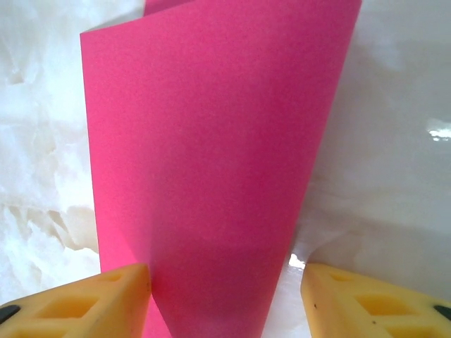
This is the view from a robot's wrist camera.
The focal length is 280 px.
how much sideways and how much vertical for the gripper to target the folded sheet at pixel (212, 155)
Measure in centimetres. 0.5 left, 3.9 up
In this picture, how far from the camera is the folded sheet at pixel (212, 155)? Measure in centimetres. 8.7
